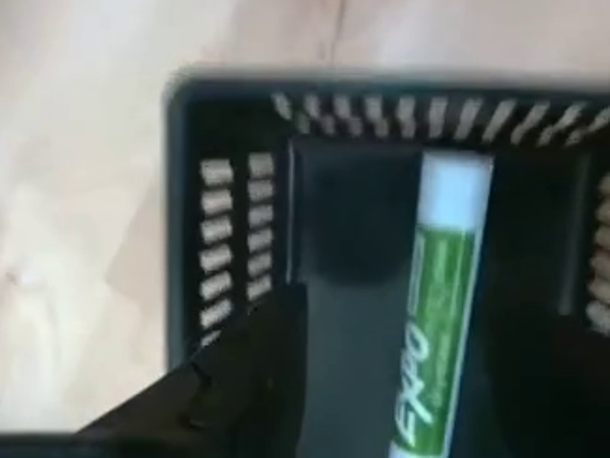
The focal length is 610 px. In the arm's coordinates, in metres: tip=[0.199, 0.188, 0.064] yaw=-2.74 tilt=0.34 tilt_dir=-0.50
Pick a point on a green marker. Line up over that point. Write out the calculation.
Green marker: at (455, 184)
Going straight down, the gripper lands at: (422, 270)
Gap right in the picture ≈ 0.008 m
Gap up in the picture ≈ 0.022 m
Picture right, in the arm's axes = (cos(yaw), sin(yaw)) = (cos(-2.74), sin(-2.74)) = (-0.920, -0.391)
Picture up, in the arm's axes = (-sin(yaw), cos(yaw)) = (0.391, -0.920)
Move = gap right · picture right + gap up · picture up = 0.008 · (-0.920, -0.391) + 0.022 · (0.391, -0.920) = (0.001, -0.023) m
Goal = tip + move = (0.199, 0.188) + (0.001, -0.023) = (0.200, 0.165) m
Distance to move = √(0.001² + (-0.023)²) = 0.023 m
Lined up before the move (within 0.02 m)? 0.023 ≥ 0.02, so no
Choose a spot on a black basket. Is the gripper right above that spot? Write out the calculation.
Black basket: at (295, 149)
Going straight down, the gripper lands at: (422, 270)
Gap right in the picture ≈ -0.038 m
Gap up in the picture ≈ 0.030 m
Picture right, in the arm's axes = (cos(yaw), sin(yaw)) = (cos(-2.74), sin(-2.74)) = (-0.920, -0.391)
Picture up, in the arm's axes = (-sin(yaw), cos(yaw)) = (0.391, -0.920)
Move = gap right · picture right + gap up · picture up = -0.038 · (-0.920, -0.391) + 0.030 · (0.391, -0.920) = (0.047, -0.013) m
Goal = tip + move = (0.199, 0.188) + (0.047, -0.013) = (0.246, 0.175) m
Distance to move = √(0.047² + (-0.013)²) = 0.049 m
Lined up (within 0.02 m)? 0.049 ≥ 0.02, so no
